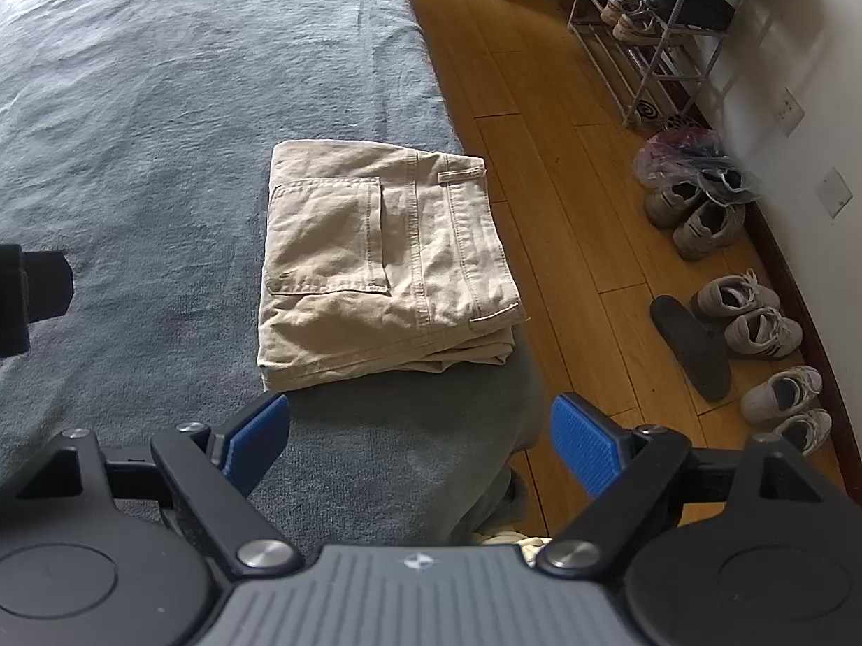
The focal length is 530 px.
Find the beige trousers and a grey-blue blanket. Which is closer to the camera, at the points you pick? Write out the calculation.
Beige trousers: at (384, 268), depth ≈ 45.3 cm
Grey-blue blanket: at (131, 50), depth ≈ 62.8 cm
Depths: 45.3 < 62.8
Closer: beige trousers
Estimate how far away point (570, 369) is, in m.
0.984
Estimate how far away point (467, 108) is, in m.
1.274
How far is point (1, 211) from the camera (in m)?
0.494
